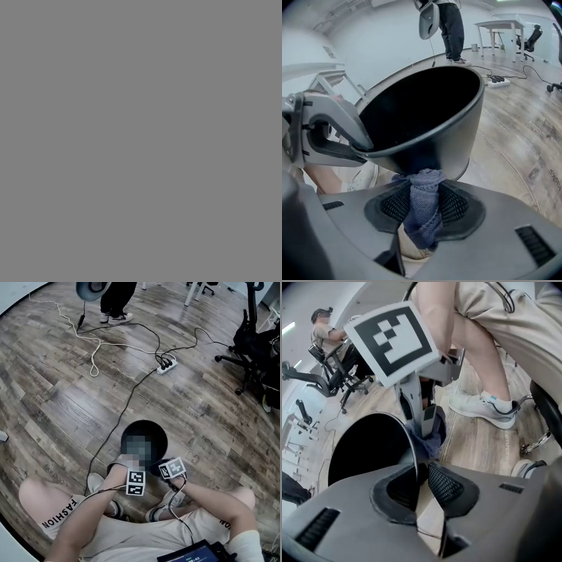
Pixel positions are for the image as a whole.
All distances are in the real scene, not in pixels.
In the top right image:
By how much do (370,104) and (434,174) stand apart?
194mm

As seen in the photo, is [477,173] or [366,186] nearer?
[477,173]

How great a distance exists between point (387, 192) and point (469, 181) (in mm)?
246

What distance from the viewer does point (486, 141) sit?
0.26 m

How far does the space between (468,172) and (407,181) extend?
220mm

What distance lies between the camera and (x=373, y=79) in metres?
2.38

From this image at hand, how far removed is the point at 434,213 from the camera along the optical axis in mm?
85

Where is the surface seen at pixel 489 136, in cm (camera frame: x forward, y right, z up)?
(26.3, 26.1, 1.3)

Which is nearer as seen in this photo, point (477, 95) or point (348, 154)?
point (477, 95)

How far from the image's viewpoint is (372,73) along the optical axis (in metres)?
2.22

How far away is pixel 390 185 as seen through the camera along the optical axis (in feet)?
0.28

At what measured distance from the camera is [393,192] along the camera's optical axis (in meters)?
0.07

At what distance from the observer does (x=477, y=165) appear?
23.2 centimetres

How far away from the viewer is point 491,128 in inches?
10.88

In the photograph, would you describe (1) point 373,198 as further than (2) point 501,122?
No

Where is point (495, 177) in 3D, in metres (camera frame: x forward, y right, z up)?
(0.189, 0.221, -0.115)

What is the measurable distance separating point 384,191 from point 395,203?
1.6 cm
